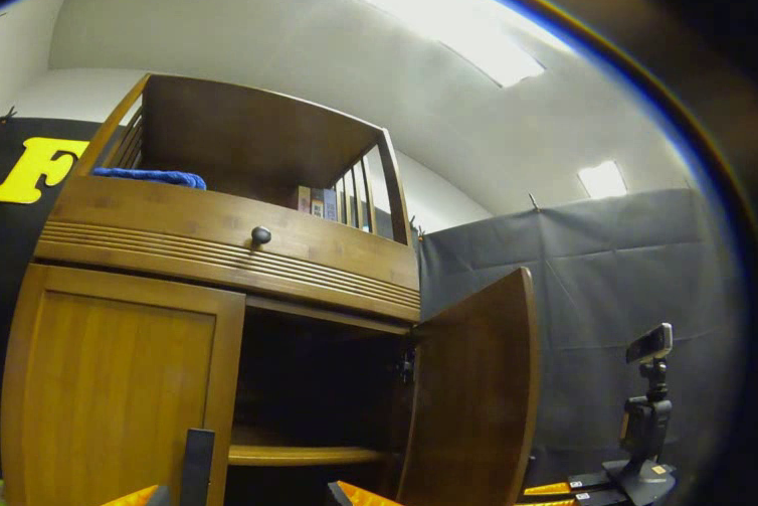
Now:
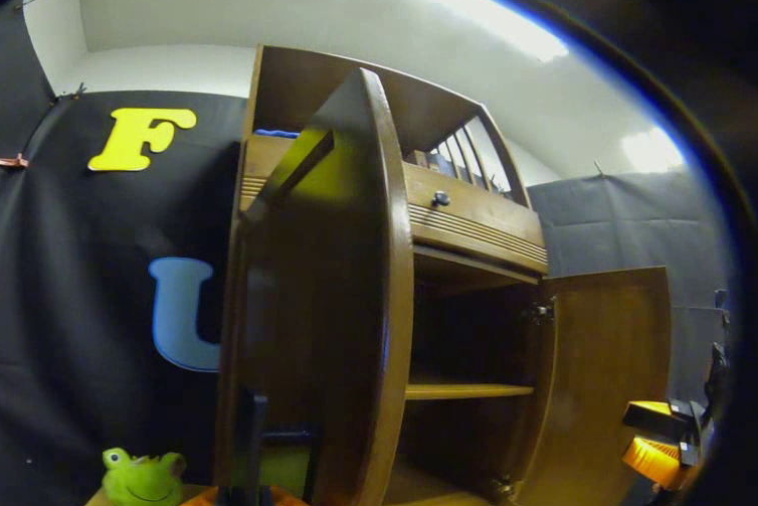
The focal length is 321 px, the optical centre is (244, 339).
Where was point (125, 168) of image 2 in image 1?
[17, 200]
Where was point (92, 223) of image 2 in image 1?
out of view
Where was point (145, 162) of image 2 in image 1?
[36, 195]
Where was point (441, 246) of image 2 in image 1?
[250, 289]
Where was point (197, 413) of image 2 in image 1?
hidden
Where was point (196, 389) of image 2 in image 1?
hidden
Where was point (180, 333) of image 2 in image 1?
hidden
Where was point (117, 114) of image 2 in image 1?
[28, 143]
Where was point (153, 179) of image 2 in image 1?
[39, 213]
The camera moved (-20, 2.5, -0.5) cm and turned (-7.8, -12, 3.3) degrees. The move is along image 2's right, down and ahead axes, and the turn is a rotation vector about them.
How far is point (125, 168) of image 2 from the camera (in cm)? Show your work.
In image 1: (17, 200)
Lens distortion: too large to triangulate
Depth by eye: about 73.9 cm
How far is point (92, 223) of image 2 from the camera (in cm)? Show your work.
In image 1: out of view, so can't triangulate
Depth by eye: about 73.1 cm
